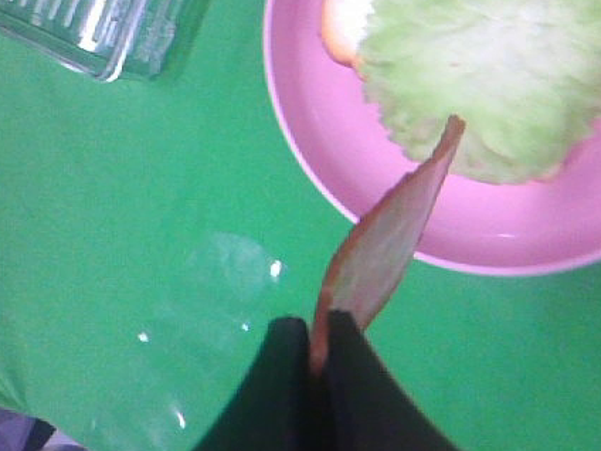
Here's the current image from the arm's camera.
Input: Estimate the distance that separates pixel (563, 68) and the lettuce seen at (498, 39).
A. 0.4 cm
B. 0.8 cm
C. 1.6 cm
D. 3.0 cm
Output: D
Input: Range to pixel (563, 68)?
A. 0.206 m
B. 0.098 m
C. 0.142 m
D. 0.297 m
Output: D
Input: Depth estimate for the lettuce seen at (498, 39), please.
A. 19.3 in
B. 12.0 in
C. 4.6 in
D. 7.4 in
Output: B
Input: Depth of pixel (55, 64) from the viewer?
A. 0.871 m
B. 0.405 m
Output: B
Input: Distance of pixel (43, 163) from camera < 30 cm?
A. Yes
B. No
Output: B
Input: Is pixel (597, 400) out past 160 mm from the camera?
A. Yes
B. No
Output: A
